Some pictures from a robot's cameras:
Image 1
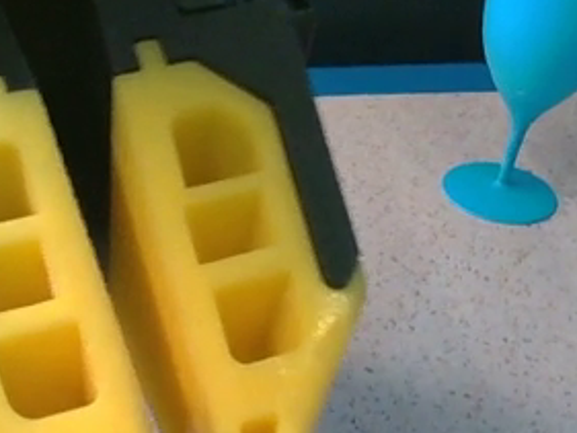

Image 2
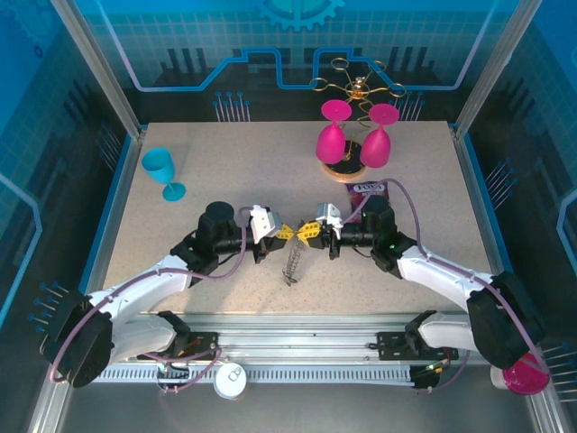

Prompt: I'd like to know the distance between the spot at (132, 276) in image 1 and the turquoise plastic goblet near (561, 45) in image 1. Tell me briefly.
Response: Just about 420 millimeters.

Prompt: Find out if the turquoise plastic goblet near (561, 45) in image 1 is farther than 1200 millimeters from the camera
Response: no

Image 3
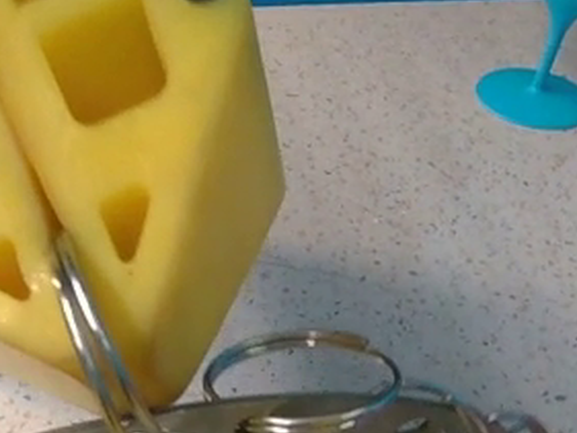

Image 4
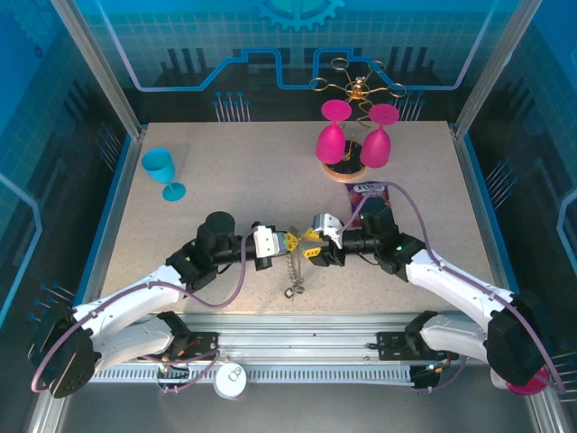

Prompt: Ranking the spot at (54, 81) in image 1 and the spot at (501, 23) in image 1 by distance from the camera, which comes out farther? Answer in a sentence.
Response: The more distant is the spot at (501, 23) in image 1.

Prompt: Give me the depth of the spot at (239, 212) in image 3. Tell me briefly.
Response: About 82 millimeters from the camera.

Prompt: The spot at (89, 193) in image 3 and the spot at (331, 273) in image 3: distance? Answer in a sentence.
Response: That's roughly 349 millimeters.

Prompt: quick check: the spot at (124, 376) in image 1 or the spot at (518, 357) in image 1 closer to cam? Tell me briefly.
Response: the spot at (124, 376) in image 1

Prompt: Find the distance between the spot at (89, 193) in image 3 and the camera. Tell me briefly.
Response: Maybe 72 millimeters.

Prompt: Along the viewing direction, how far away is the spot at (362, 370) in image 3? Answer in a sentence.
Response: The spot at (362, 370) in image 3 sits about 368 millimeters away.

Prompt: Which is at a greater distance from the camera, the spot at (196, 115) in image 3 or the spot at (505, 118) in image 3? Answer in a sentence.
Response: It's the spot at (505, 118) in image 3.

